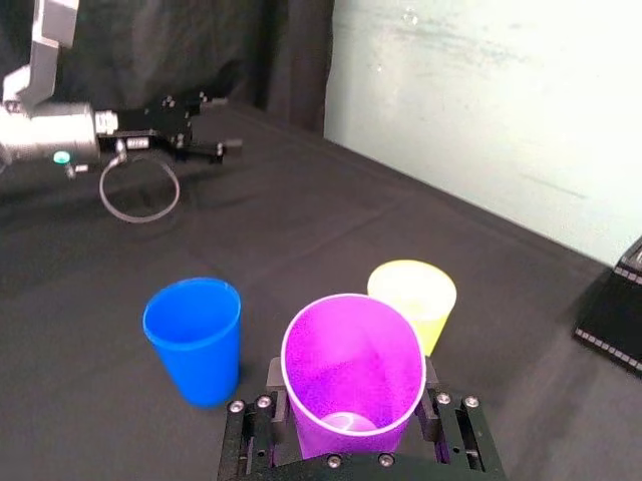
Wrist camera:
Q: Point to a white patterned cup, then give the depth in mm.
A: No white patterned cup visible
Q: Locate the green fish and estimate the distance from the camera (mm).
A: Not found
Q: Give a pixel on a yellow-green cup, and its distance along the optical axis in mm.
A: (413, 299), 297 millimeters
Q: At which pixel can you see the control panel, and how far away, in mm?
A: Control panel not found
